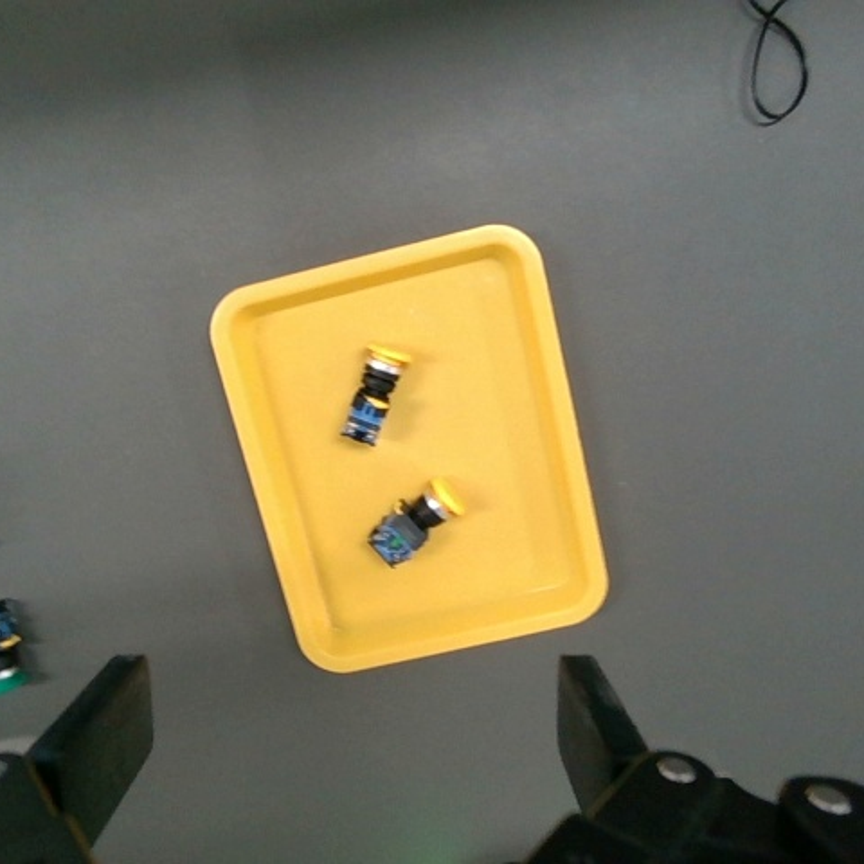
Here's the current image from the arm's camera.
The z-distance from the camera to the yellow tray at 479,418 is 58.4 cm.
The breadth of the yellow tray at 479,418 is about 26.5 cm.
